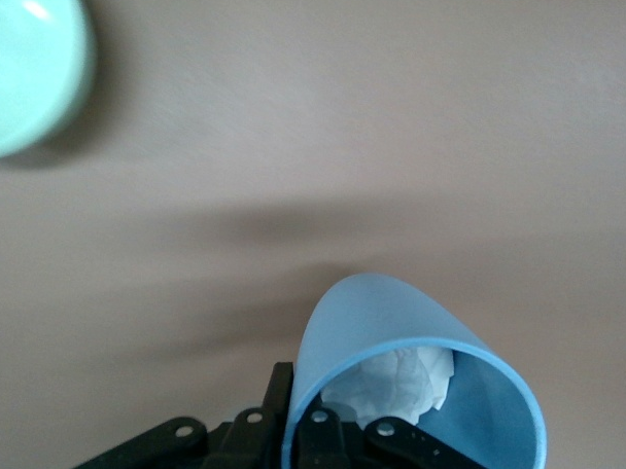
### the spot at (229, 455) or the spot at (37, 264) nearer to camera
The spot at (229, 455).

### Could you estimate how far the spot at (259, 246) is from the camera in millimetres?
That's 289 millimetres.

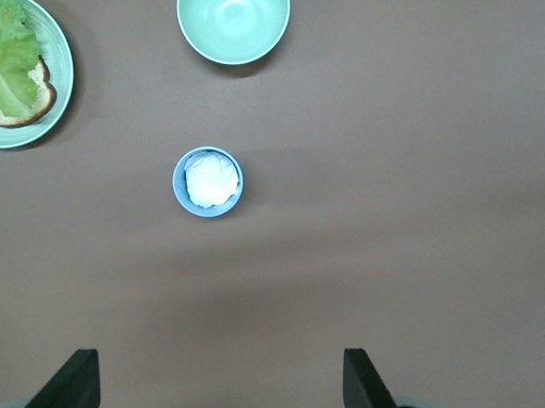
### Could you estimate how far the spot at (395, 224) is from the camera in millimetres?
That's 586 millimetres.

